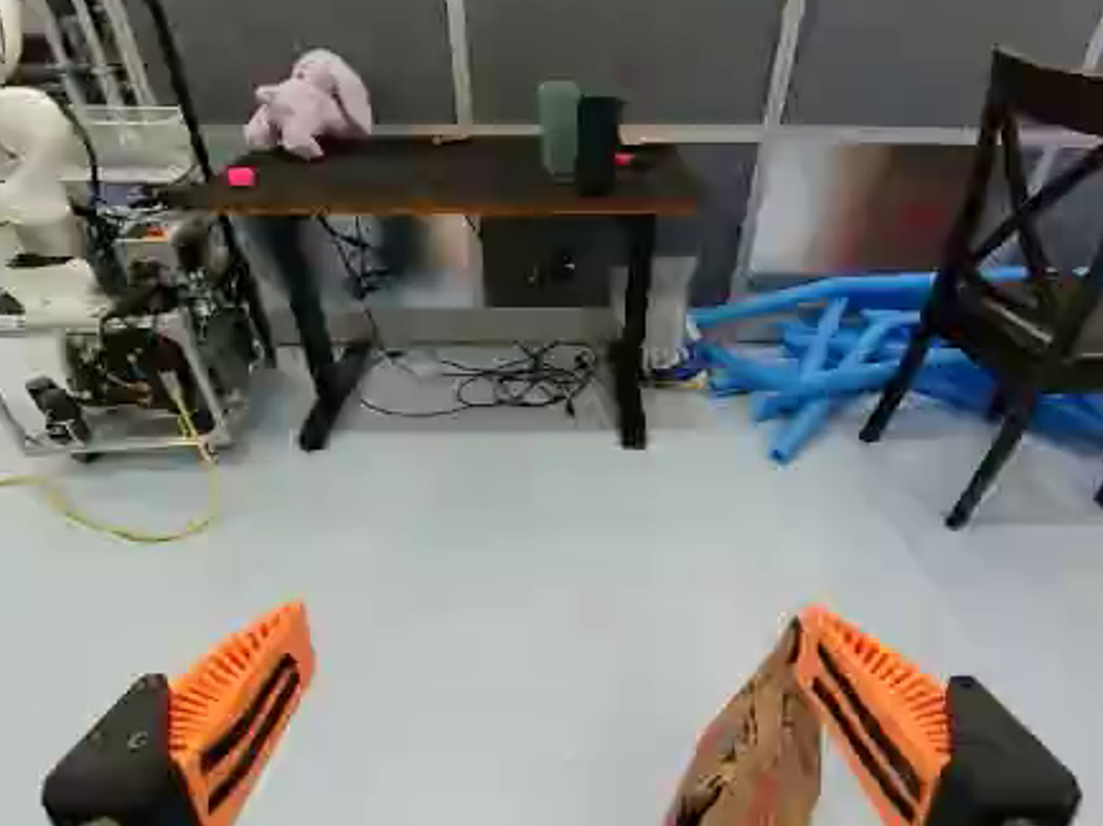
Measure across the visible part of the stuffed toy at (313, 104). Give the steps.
True span ~ 32.6 cm
Edge pixels: (244, 137), (361, 82)
Span in pixels = sqrt((361 - 244)**2 + (137 - 82)**2) = 129 px
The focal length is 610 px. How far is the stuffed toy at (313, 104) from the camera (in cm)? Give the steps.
Depth = focal length * true span / span in pixels = 610 * 32.6 / 129 = 154.2 cm
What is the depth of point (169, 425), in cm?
170.9
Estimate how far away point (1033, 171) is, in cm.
183.6
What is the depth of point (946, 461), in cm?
167.9
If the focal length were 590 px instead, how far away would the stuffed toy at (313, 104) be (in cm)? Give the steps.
Depth = focal length * true span / span in pixels = 590 * 32.6 / 129 = 149.1 cm
